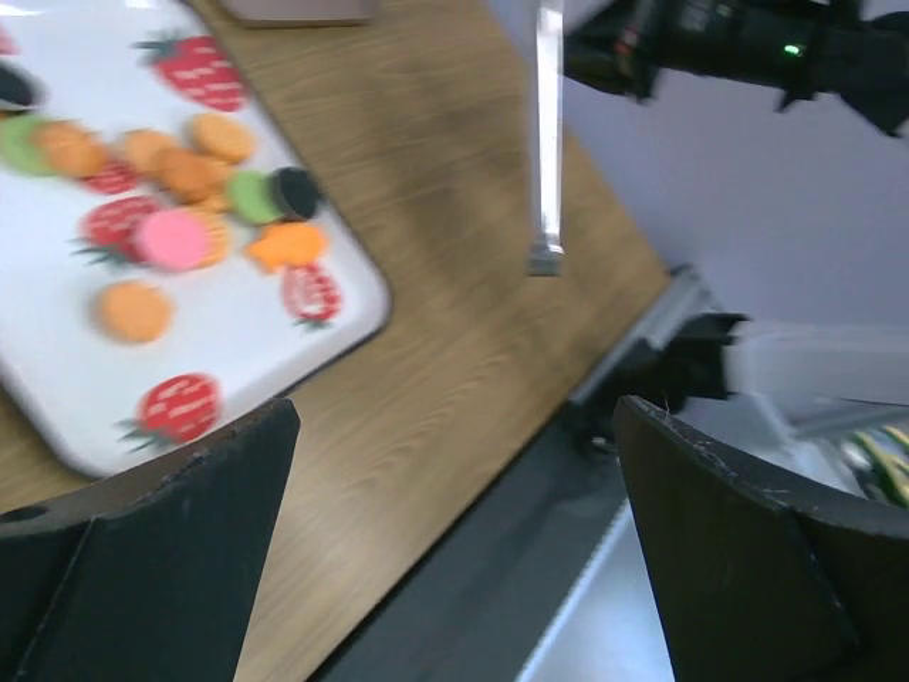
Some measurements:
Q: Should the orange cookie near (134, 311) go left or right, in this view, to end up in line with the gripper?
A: Right.
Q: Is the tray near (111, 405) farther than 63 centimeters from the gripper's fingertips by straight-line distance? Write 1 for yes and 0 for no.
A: 0
